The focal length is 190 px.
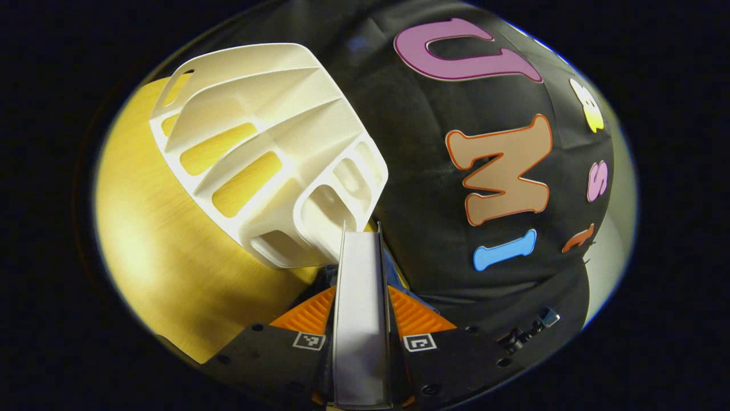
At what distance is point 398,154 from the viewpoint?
0.43 meters

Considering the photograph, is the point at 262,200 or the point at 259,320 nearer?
the point at 259,320

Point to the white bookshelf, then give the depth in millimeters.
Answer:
[268, 154], 279 millimeters

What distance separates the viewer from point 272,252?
0.21 metres

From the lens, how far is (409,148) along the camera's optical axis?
40.9cm

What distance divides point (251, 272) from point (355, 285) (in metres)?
0.17

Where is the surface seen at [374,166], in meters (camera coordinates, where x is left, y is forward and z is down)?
(-0.015, 0.308, -0.081)

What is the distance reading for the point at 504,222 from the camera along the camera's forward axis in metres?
0.42

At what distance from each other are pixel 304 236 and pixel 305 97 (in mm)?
273

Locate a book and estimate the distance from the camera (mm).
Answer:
[360, 319], 93 mm

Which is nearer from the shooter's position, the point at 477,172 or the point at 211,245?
the point at 211,245

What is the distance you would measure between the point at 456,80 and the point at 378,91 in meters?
0.18

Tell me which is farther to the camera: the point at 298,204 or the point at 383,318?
the point at 298,204

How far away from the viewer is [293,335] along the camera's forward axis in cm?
6.1

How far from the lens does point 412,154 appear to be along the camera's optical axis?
416mm

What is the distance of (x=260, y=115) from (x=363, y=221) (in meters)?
0.30

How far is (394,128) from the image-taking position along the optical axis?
0.39 meters

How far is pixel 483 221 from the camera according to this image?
451 mm

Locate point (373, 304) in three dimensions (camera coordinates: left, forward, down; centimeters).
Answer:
(-0.5, 10.3, 7.1)
